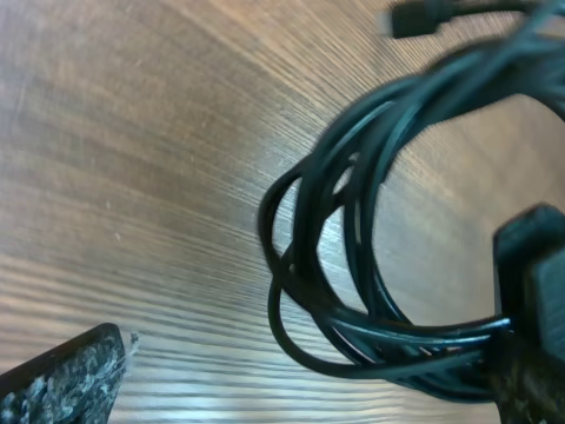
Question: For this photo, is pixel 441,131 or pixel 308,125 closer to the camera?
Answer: Pixel 308,125.

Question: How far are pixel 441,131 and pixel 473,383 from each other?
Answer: About 8.6 inches.

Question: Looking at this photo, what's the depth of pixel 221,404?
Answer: About 9.5 inches.

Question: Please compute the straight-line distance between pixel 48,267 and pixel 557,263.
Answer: About 7.2 inches.

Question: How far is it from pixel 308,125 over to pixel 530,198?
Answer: About 11.9 inches.

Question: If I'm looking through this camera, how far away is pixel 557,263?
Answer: About 3.0 inches.

